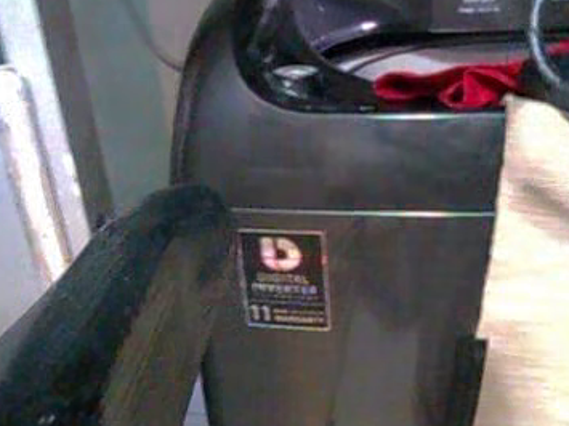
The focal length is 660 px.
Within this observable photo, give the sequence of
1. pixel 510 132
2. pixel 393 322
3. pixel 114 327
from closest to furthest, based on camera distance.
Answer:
1. pixel 114 327
2. pixel 510 132
3. pixel 393 322

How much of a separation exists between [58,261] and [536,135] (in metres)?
0.226

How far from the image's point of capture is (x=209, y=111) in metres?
0.326

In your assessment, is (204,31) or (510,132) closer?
(510,132)

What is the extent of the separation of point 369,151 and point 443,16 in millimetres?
387

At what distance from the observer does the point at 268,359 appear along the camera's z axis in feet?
1.208

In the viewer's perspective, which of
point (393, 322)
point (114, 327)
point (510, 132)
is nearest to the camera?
point (114, 327)

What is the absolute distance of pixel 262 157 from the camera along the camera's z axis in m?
0.317

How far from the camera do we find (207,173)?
0.331 metres

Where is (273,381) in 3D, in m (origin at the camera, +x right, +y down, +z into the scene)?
(-0.005, 0.094, 0.376)

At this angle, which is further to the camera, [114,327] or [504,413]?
[504,413]

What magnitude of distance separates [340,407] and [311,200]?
0.425 ft

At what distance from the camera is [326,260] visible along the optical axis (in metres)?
0.327

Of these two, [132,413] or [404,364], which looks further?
[404,364]

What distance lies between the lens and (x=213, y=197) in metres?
0.097

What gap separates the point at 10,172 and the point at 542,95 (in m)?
0.229

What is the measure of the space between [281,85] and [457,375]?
177 millimetres

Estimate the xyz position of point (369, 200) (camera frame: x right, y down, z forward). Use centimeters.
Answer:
(4.1, -0.5, 30.7)

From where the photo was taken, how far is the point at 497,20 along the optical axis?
0.625 metres

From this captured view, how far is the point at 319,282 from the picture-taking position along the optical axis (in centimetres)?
33.4

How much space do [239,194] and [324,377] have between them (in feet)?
0.375

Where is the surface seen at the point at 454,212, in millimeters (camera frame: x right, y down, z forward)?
(80, 0, 298)

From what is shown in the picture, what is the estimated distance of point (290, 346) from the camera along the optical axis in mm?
359
